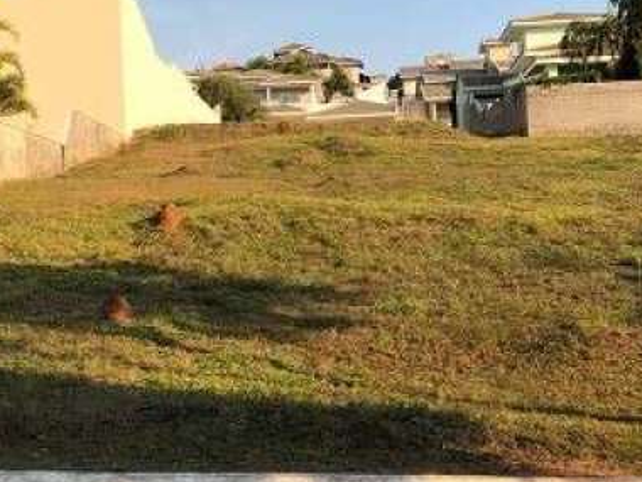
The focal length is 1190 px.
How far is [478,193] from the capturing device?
19562mm

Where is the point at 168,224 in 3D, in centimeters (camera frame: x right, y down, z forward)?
(-202, -22, 1571)

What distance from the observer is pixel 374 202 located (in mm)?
17721

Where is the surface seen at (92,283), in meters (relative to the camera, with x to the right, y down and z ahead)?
(-2.51, 0.46, 13.01)

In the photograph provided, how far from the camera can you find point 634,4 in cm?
925

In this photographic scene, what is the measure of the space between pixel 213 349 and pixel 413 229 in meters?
5.24

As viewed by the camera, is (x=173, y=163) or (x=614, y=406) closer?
(x=614, y=406)

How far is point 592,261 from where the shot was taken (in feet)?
44.9

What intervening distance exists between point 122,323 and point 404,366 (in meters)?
2.84

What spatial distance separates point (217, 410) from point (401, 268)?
5.57 meters

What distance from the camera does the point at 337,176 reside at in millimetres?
22718

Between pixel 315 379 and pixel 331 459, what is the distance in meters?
2.00

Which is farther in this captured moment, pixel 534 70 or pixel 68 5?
pixel 534 70

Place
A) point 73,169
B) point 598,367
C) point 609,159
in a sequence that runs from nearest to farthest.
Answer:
point 598,367 < point 609,159 < point 73,169

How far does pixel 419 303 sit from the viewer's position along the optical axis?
39.5 feet

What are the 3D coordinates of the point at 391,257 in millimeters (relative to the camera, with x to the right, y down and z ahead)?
(826, 199, 14101)

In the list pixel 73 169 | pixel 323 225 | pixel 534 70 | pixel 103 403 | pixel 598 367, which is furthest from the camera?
pixel 534 70

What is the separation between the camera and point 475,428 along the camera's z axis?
8.24m

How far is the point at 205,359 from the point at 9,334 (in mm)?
1894

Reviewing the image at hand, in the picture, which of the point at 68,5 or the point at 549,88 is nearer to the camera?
the point at 549,88

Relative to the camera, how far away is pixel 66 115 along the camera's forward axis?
33187mm

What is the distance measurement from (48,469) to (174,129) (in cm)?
3328

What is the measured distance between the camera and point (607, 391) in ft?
31.3
